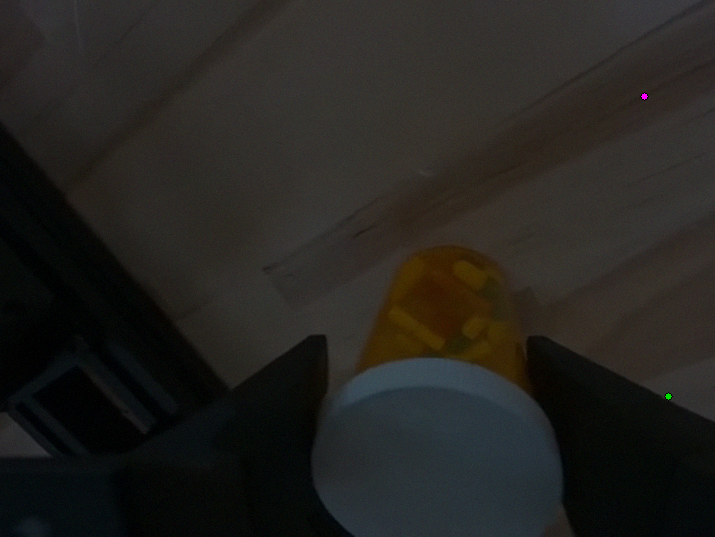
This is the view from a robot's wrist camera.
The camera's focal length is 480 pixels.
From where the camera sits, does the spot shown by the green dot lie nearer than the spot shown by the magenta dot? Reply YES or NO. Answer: NO
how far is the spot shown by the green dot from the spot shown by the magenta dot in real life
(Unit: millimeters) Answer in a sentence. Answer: The real-world distance between the spot shown by the magenta dot and the spot shown by the green dot is approximately 85 millimeters.
